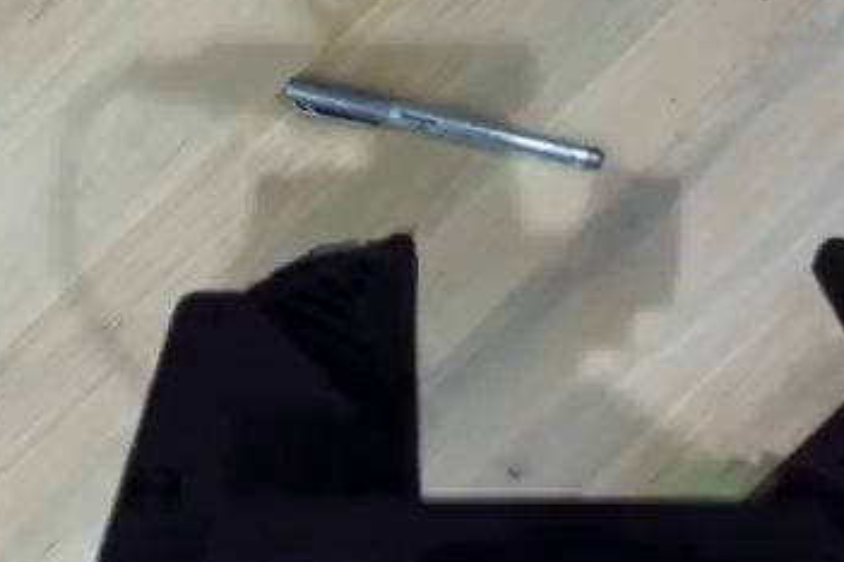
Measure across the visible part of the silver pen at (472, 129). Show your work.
True span ≈ 14.2 cm
Endpoints: (284, 92), (602, 155)
Span in pixels = √((602 − 284)² + (155 − 92)²) = 324 px
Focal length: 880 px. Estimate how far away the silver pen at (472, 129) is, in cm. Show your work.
Depth = focal length × true span / span in pixels = 880 × 14.2 / 324 = 38.6 cm
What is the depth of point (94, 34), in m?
0.372
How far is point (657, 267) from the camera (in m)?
0.403
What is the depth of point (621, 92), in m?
0.395
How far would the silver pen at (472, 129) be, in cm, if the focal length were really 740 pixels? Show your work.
Depth = focal length × true span / span in pixels = 740 × 14.2 / 324 = 32.4 cm
